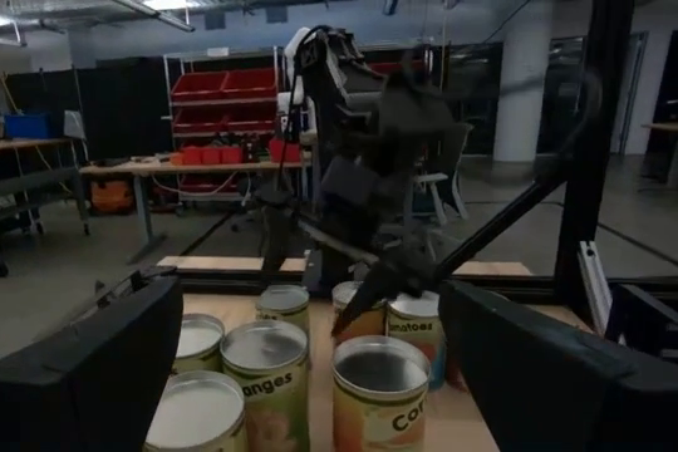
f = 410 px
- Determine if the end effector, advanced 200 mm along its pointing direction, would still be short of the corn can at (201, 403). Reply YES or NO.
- NO
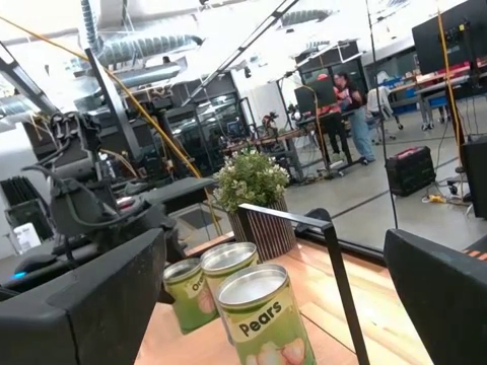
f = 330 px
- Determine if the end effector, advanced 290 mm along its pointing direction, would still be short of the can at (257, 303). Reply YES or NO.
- NO
